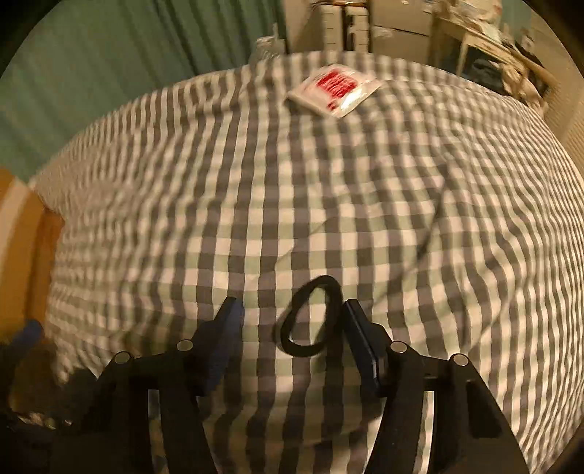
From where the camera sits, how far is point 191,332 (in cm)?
11.3

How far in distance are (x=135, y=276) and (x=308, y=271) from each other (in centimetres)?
12.5

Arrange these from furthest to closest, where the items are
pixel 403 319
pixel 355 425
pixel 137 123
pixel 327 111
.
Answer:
pixel 137 123 > pixel 327 111 > pixel 403 319 > pixel 355 425

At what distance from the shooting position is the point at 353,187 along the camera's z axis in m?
0.138

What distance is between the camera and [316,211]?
136mm

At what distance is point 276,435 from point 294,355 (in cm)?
4.8

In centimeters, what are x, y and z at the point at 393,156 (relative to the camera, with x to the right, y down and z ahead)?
(7.2, -6.3, 14.0)

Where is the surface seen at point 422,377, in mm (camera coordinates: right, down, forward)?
(42, 43, 54)

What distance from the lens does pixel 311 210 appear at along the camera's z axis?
136 millimetres

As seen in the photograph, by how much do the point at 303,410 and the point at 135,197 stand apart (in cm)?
21.0

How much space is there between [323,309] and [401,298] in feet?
0.142

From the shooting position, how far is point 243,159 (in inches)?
6.36

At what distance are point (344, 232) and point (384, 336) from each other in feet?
0.219

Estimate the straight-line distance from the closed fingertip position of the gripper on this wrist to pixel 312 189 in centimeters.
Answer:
7.4

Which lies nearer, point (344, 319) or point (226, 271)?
point (344, 319)

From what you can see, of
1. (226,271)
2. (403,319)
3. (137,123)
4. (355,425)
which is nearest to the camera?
(355,425)

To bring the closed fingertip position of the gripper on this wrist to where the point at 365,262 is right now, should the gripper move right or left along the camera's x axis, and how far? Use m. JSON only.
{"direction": "right", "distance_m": 0.040}

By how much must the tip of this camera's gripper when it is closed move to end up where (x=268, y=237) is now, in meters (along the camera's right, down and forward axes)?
(-0.015, -0.040, 0.003)

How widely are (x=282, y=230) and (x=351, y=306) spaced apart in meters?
0.060

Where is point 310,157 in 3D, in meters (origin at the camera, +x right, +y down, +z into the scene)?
(0.012, -0.061, 0.150)

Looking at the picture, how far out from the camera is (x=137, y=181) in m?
0.175

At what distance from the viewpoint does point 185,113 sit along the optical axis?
194mm

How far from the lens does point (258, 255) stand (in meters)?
0.128

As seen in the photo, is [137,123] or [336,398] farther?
[137,123]

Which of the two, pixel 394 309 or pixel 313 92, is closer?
pixel 394 309

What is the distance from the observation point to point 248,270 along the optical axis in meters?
0.125

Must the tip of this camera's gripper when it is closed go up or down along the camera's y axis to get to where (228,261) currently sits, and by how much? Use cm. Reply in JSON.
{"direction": "up", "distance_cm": 2.6}
